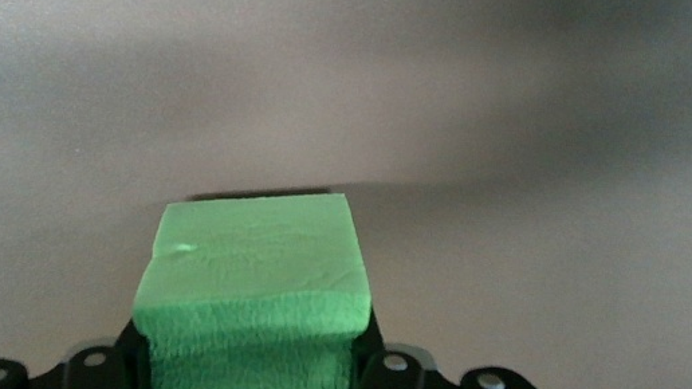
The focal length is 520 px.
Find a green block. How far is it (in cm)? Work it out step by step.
Location: (252, 309)
Edges: (134, 322), (366, 322)
Apparent size = 366 - 134 = 232 px
Actual size ≈ 5.8 cm
Depth = focal length · actual size / apparent size = 520 · 5.8 / 232 = 13.0 cm
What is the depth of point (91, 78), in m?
0.170
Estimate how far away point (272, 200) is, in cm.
17.7
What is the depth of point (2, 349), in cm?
19.5
